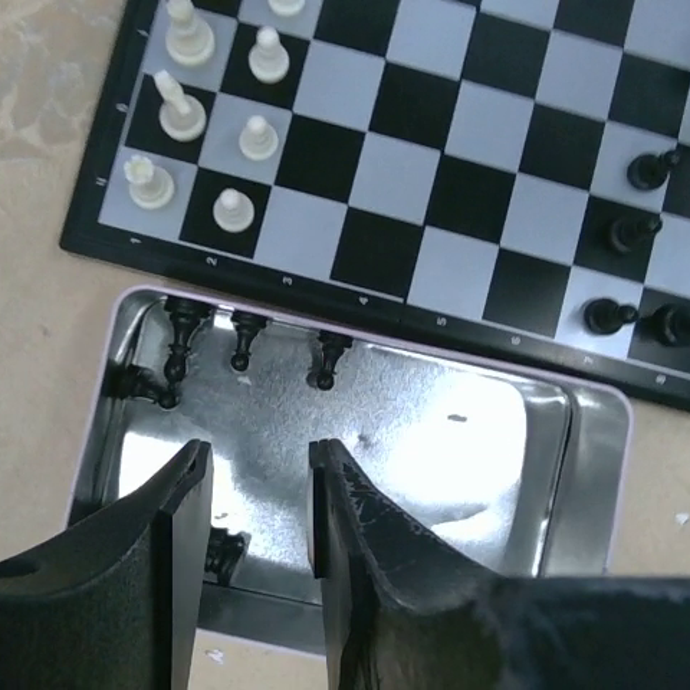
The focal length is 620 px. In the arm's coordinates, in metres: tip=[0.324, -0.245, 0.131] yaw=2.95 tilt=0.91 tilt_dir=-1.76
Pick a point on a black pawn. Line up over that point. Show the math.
Black pawn: pixel (239, 362)
Going straight down, the gripper lands at: (280, 430)
Error right in the picture ≈ -0.018 m
Error up in the picture ≈ 0.028 m
Picture right, in the arm's axes = (cos(yaw), sin(yaw)) = (cos(2.95), sin(2.95)) = (-0.982, 0.190)
Picture up, in the arm's axes = (-sin(yaw), cos(yaw)) = (-0.190, -0.982)
Move = error right × picture right + error up × picture up = -0.018 × (-0.982, 0.190) + 0.028 × (-0.190, -0.982) = (0.012, -0.031) m
Goal = tip + move = (0.324, -0.245) + (0.012, -0.031) = (0.336, -0.276) m
Length of the move = √(0.012² + (-0.031)²) = 0.033 m
Lined up before the move (within 0.02 m)? 0.033 ≥ 0.02, so no
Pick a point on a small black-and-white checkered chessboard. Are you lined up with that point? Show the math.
Small black-and-white checkered chessboard: pixel (467, 114)
Going straight down, the gripper lands at: (280, 430)
Error right in the picture ≈ 0.076 m
Error up in the picture ≈ 0.132 m
Picture right, in the arm's axes = (cos(yaw), sin(yaw)) = (cos(2.95), sin(2.95)) = (-0.982, 0.190)
Picture up, in the arm's axes = (-sin(yaw), cos(yaw)) = (-0.190, -0.982)
Move = error right × picture right + error up × picture up = 0.076 × (-0.982, 0.190) + 0.132 × (-0.190, -0.982) = (-0.100, -0.115) m
Goal = tip + move = (0.324, -0.245) + (-0.100, -0.115) = (0.224, -0.360) m
Length of the move = √((-0.100)² + (-0.115)²) = 0.152 m
Lined up (within 0.02 m)? 0.152 ≥ 0.02, so no
